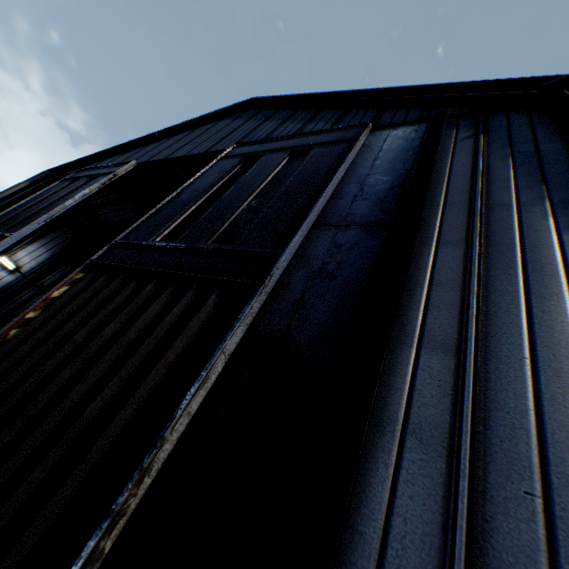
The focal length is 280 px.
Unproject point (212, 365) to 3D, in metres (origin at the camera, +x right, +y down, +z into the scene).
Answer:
(-0.82, 0.92, 3.23)

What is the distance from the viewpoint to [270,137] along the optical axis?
9.98 m

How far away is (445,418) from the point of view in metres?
2.41

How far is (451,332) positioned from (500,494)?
139 centimetres

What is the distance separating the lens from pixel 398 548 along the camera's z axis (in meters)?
1.94

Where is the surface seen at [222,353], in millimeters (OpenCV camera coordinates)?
(-732, 816, 3369)

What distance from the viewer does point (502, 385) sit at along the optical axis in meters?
2.46

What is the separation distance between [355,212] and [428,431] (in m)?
3.62

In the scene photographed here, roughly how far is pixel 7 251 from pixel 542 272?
15274 mm

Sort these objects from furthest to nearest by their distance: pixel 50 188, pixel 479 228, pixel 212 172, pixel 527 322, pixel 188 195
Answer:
pixel 50 188 > pixel 212 172 > pixel 188 195 > pixel 479 228 > pixel 527 322

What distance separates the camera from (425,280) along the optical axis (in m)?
3.52

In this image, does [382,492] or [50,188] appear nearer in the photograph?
[382,492]

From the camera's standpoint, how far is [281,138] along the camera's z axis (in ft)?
29.2

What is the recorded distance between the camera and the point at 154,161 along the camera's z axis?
12.1m

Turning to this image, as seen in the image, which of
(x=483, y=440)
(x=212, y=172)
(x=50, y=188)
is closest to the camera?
(x=483, y=440)

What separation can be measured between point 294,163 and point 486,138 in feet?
13.8

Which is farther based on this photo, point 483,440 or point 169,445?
point 169,445

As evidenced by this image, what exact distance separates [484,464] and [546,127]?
6.32m

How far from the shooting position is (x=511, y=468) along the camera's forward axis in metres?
2.06

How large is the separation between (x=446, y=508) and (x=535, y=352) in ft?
5.21

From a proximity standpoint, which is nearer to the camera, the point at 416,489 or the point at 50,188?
the point at 416,489

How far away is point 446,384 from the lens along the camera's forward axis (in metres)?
2.59

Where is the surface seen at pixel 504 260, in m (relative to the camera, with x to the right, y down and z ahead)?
(2.63, -0.28, 3.40)
